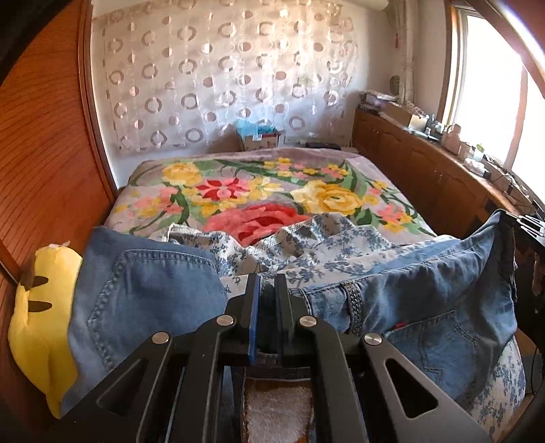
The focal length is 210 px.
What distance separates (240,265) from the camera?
0.55m

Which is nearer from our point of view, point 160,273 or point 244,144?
point 160,273

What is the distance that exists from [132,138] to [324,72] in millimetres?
1748

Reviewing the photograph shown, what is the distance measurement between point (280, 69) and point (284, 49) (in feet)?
0.62

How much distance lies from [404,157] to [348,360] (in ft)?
5.65

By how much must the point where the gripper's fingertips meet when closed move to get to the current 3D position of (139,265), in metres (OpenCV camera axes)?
(-0.114, -0.003, 0.030)

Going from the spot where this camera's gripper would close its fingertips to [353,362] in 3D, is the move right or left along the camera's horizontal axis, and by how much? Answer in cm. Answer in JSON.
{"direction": "right", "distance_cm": 3.3}

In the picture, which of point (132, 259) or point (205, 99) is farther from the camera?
point (205, 99)

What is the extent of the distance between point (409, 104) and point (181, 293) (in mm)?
2027

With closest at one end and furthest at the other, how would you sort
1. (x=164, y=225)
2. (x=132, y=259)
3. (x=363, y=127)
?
(x=132, y=259), (x=164, y=225), (x=363, y=127)

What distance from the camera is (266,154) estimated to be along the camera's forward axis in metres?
1.16

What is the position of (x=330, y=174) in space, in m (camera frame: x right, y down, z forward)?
(0.333, -0.295, 1.059)

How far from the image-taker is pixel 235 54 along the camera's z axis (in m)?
1.20

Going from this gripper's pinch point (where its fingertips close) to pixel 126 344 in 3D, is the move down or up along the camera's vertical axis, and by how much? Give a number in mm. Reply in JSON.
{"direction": "down", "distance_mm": 56}

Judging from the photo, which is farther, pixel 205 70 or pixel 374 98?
pixel 374 98

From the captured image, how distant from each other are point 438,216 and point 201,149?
1.94m

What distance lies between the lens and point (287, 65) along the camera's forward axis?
4.382ft

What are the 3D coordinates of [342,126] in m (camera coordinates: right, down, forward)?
(0.720, -0.994, 1.750)

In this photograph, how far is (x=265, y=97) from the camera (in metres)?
1.51

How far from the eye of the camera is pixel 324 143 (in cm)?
181.3

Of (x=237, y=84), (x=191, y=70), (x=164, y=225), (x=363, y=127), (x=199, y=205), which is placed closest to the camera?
(x=164, y=225)

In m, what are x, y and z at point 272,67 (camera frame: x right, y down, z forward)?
(0.038, -1.319, 1.331)

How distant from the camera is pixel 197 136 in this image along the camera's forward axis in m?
1.59

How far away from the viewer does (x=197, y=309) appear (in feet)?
0.53

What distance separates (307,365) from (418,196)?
1631mm

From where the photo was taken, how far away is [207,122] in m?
1.54

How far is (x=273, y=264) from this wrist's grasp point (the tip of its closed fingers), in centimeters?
44.3
